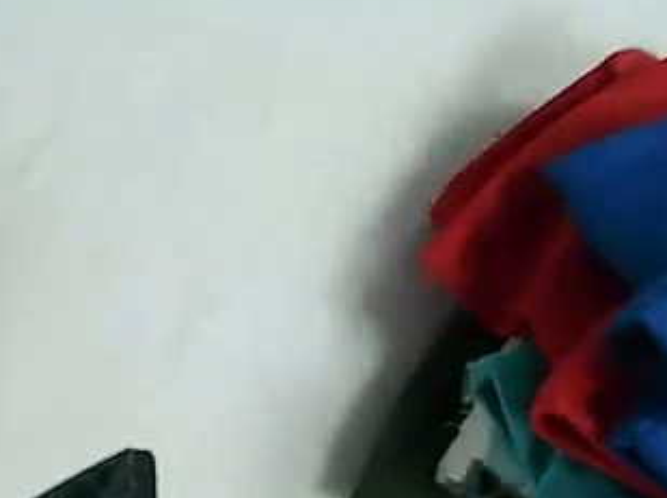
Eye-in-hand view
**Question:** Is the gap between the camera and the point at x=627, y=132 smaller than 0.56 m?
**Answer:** yes

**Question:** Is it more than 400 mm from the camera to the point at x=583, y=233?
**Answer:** no

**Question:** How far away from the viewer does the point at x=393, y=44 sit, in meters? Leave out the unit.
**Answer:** 0.311

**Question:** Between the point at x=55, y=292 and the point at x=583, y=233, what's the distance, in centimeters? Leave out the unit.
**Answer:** 13.2

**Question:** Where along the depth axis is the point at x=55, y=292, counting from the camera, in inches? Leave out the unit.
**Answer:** 9.5

